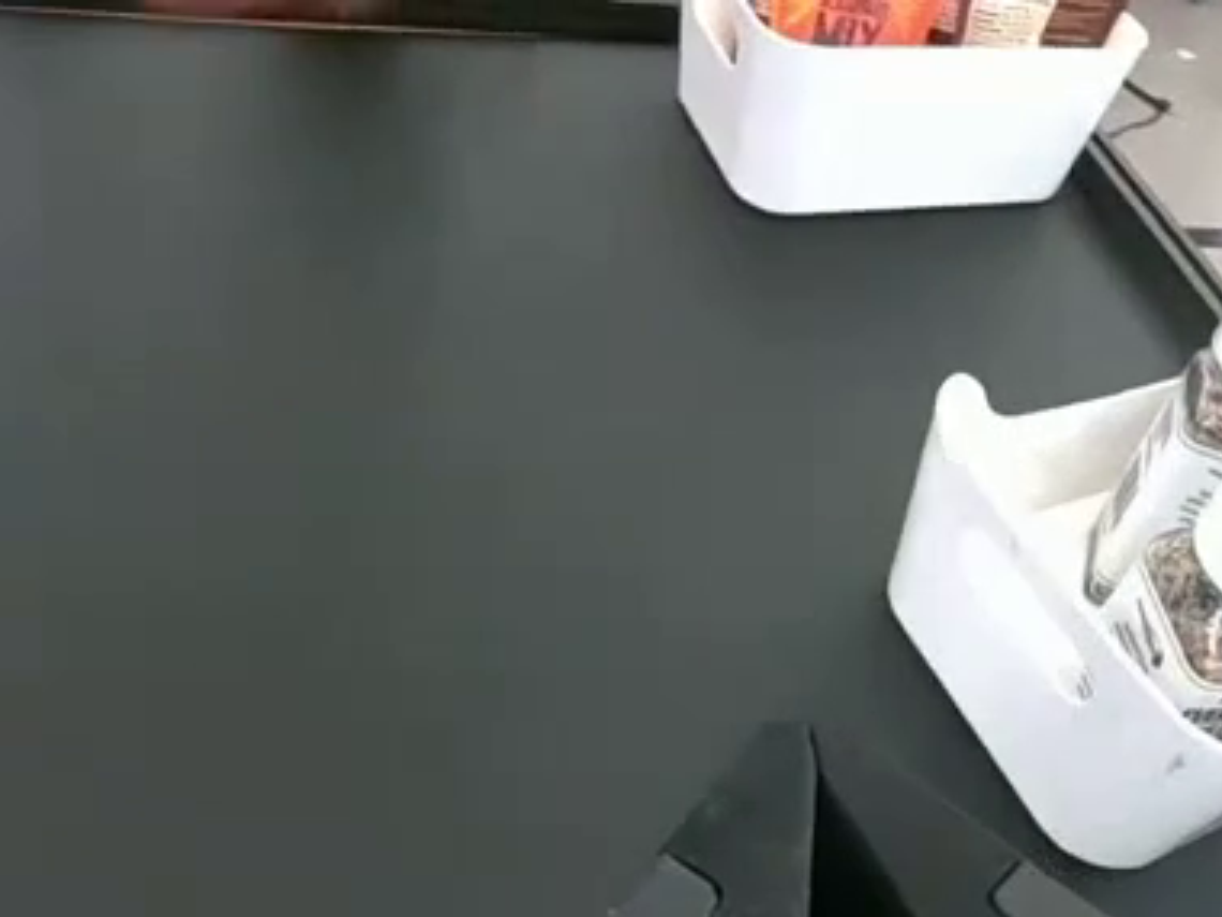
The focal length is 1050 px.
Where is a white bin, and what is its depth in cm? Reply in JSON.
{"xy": [844, 130], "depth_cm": 45.6}
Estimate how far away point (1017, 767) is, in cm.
30.9
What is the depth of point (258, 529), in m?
0.329
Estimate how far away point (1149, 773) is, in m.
0.257
